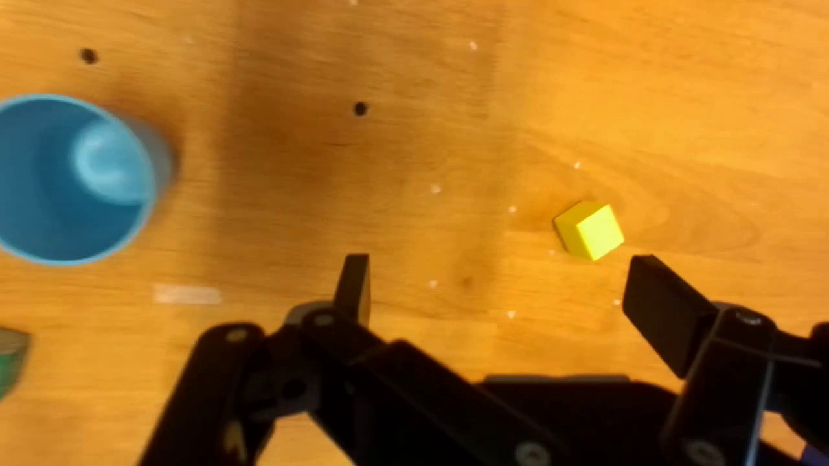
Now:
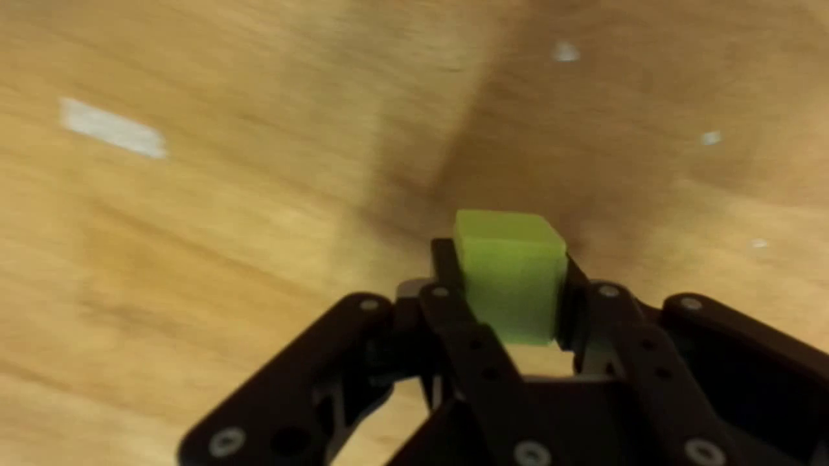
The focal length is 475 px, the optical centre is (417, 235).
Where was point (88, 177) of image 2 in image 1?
[171, 329]
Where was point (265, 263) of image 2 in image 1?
hidden
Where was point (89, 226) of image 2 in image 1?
[173, 361]
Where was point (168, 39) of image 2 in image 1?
[219, 235]
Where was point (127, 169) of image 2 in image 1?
[198, 316]
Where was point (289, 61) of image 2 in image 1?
[293, 230]
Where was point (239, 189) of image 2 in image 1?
[273, 307]
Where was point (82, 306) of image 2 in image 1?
hidden
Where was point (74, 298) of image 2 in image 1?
hidden
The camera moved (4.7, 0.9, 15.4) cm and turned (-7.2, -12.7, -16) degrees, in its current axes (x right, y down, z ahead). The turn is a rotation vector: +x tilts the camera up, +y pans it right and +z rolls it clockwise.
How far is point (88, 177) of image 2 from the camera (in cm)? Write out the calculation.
Same point in image 1: (171, 329)
Lens distortion: small
Without the rotation = (171, 329) rotated by (7.2, 12.7, 16) degrees = (286, 213)
Parallax in x = 286 - 88 = 198 px
Pixels from centre = 286 - 417 = -131 px
Depth = (focal length * move right - pixels from centre * move ahead) / parallax = (475 * 4.7 - (-131) * 15.4) / 198 = (2232.5 - (-2017.4)) / 198 = 4249.9 / 198 = 21.5 cm
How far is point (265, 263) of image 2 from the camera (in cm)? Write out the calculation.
Same point in image 1: hidden, so can't triangulate
Estimated depth ~ 22.1 cm
